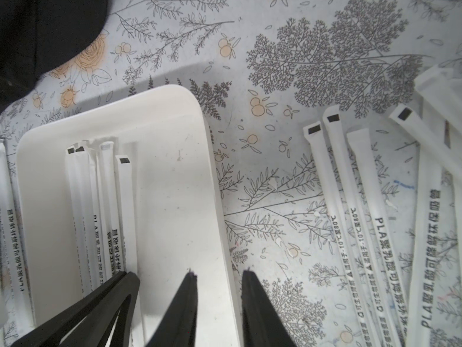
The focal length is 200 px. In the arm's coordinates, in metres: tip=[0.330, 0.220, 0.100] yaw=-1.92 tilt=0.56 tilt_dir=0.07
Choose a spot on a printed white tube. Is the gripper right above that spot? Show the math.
Printed white tube: at (312, 131)
Going straight down, the gripper lands at: (243, 234)
Gap right in the picture ≈ 0.056 m
Gap up in the picture ≈ 0.083 m
Picture right, in the arm's axes = (cos(yaw), sin(yaw)) = (cos(-1.92), sin(-1.92)) = (-0.342, -0.940)
Picture up, in the arm's axes = (-sin(yaw), cos(yaw)) = (0.940, -0.342)
Move = gap right × picture right + gap up × picture up = 0.056 × (-0.342, -0.940) + 0.083 × (0.940, -0.342) = (0.059, -0.081) m
New position = tip + move = (0.330, 0.220) + (0.059, -0.081) = (0.389, 0.139) m
Distance to move = √(0.059² + (-0.081)²) = 0.100 m
Lined up (within 0.02 m)? 0.100 ≥ 0.02, so no
